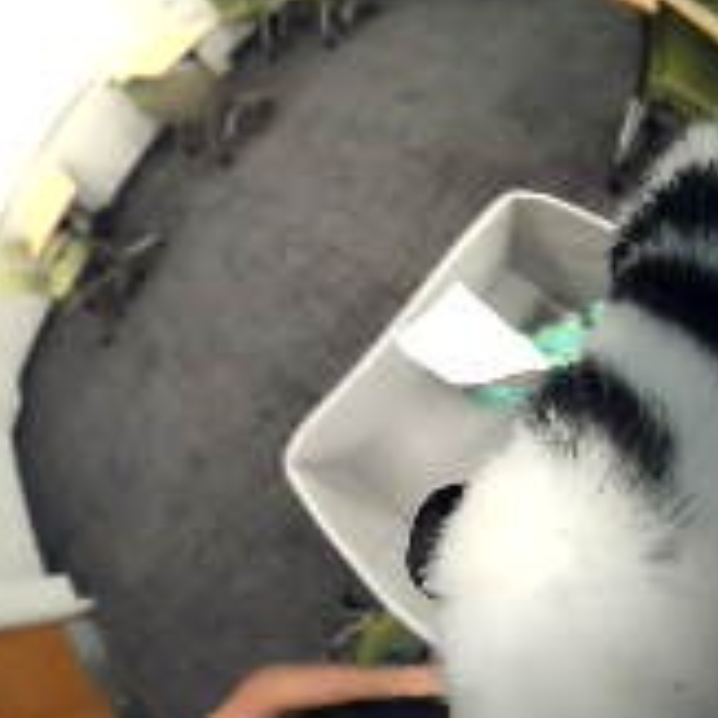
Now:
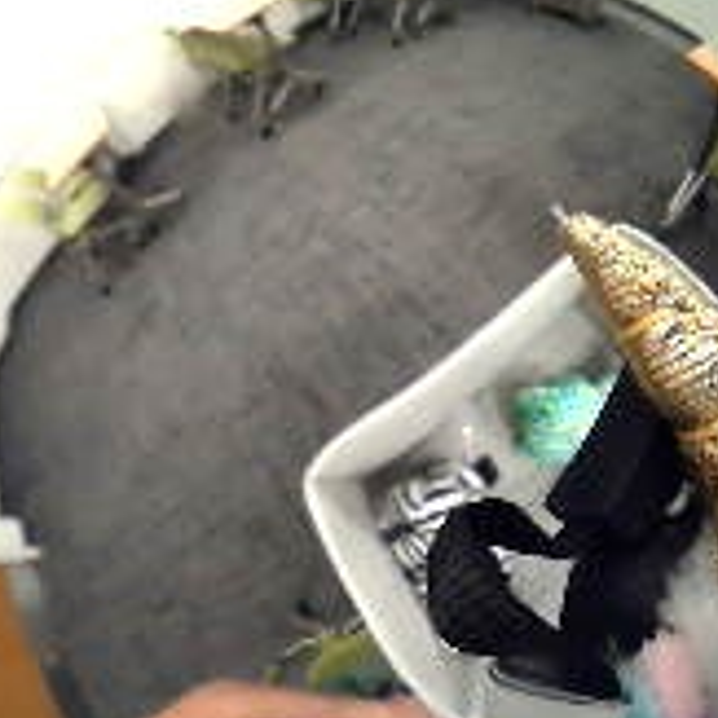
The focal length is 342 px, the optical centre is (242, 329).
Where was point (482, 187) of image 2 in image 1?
[437, 167]
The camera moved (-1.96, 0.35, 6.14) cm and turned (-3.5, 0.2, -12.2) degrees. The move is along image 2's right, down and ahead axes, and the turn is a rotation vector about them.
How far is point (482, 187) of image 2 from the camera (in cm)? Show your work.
Match in image 1: (437, 167)
Lens distortion: too large to triangulate
Estimated depth ≈ 114.3 cm
